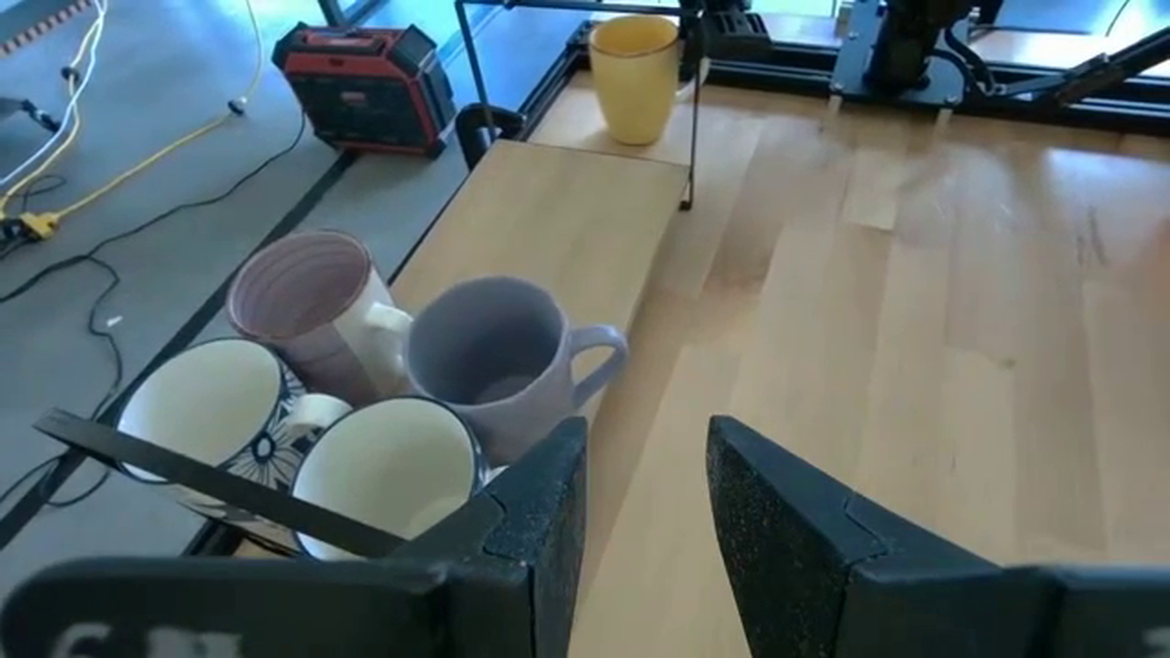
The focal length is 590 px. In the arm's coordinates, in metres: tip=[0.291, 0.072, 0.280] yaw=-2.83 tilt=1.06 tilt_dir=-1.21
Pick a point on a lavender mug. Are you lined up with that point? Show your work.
Lavender mug: pixel (494, 340)
Where the gripper would land if lowered straight down: below the picture
Offset right in the picture: about -0.083 m
Offset up in the picture: about 0.170 m
Picture right, in the arm's axes = (cos(yaw), sin(yaw)) = (cos(-2.83), sin(-2.83)) = (-0.952, -0.307)
Picture up, in the arm's axes = (-sin(yaw), cos(yaw)) = (0.307, -0.952)
Move = offset right * picture right + offset up * picture up = -0.083 * (-0.952, -0.307) + 0.170 * (0.307, -0.952) = (0.131, -0.136) m
Target = tip + move = (0.291, 0.072) + (0.131, -0.136) = (0.422, -0.064) m
Distance to move = sqrt(0.131^2 + (-0.136)^2) = 0.189 m
Lined up (within 0.02 m)? 0.189 >= 0.02, so no
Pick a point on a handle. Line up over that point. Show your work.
Handle: pixel (319, 410)
Where the gripper would land if lowered straight down: below the picture
Offset right in the picture: about -0.159 m
Offset up in the picture: about 0.106 m
Picture right, in the arm's axes = (cos(yaw), sin(yaw)) = (cos(-2.83), sin(-2.83)) = (-0.952, -0.307)
Picture up, in the arm's axes = (-sin(yaw), cos(yaw)) = (0.307, -0.952)
Move = offset right * picture right + offset up * picture up = -0.159 * (-0.952, -0.307) + 0.106 * (0.307, -0.952) = (0.184, -0.052) m
Target = tip + move = (0.291, 0.072) + (0.184, -0.052) = (0.475, 0.020) m
Distance to move = sqrt(0.184^2 + (-0.052)^2) = 0.191 m
Lined up before moving (within 0.02 m)? 0.191 >= 0.02, so no
